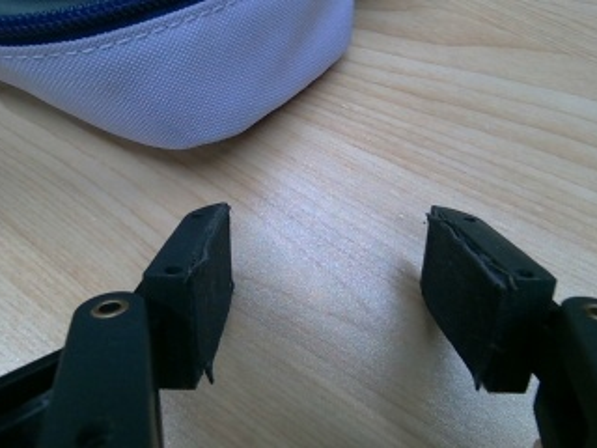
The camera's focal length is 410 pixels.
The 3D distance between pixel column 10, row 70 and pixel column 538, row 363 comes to 12.0 cm.
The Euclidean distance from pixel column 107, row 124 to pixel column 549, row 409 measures 10.8 cm.
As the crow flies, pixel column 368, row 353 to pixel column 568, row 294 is 5.7 cm.
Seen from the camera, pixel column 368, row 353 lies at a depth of 9.9 cm.
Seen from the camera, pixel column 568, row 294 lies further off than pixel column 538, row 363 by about 4.0 cm.
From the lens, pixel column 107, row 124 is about 9.9 cm away.
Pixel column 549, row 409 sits 6.4 cm from the camera.
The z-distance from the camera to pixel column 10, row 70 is 8.8 cm.
